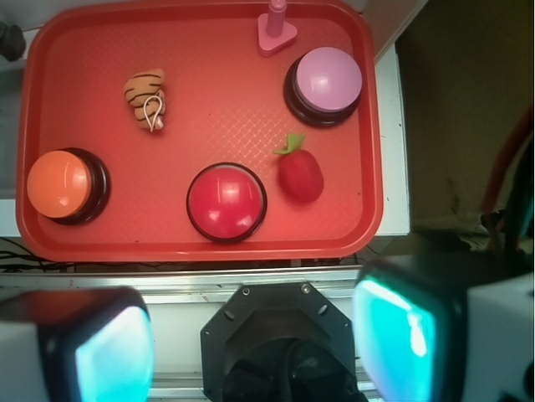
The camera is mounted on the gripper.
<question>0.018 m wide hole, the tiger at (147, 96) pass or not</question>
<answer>Nope.</answer>
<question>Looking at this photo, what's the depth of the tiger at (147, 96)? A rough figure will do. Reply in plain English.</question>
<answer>0.27 m from the camera.</answer>
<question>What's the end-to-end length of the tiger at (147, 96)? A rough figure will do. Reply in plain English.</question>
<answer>It measures roughly 0.06 m.</answer>
